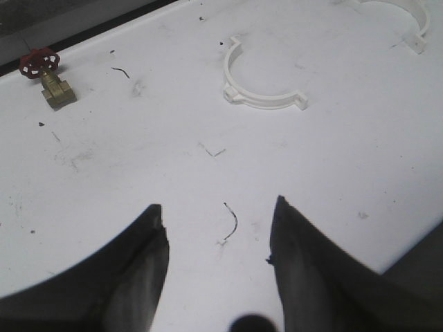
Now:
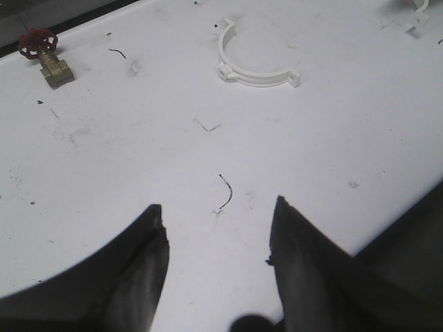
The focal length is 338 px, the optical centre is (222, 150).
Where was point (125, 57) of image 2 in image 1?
[129, 77]
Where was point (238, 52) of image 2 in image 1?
[243, 72]
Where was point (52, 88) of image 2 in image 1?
[54, 109]
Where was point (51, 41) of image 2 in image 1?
[53, 60]
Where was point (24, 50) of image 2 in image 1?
[25, 69]
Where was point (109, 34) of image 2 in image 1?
[112, 51]
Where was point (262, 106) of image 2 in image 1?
[268, 130]
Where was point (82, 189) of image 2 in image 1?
[84, 218]
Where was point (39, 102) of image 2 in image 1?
[41, 124]
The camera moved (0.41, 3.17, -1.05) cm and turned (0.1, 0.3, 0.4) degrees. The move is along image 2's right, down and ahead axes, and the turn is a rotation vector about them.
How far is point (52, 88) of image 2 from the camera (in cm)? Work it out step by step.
In image 1: (54, 109)
Lens distortion: small
Without the rotation = (54, 109) rotated by (-0.1, -0.3, -0.4) degrees = (52, 111)
Shift in y = 111 - 88 = 23 px
Pixels from centre = 111 - 150 = -39 px
Depth = (focal length * move down - pixels from centre * move ahead) / shift = (338 * 3.17 - (-39) * (-1.05)) / 23 = (1071.46 - 40.95) / 23 = 1030.51 / 23 = 44.8 cm
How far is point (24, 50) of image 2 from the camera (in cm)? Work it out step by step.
In image 1: (25, 69)
Lens distortion: small
Without the rotation = (25, 69) rotated by (-0.1, -0.3, -0.4) degrees = (22, 71)
Shift in y = 71 - 50 = 21 px
Pixels from centre = 71 - 150 = -79 px
Depth = (focal length * move down - pixels from centre * move ahead) / shift = (338 * 3.17 - (-79) * (-1.05)) / 21 = (1071.46 - 82.95) / 21 = 988.51 / 21 = 47.1 cm
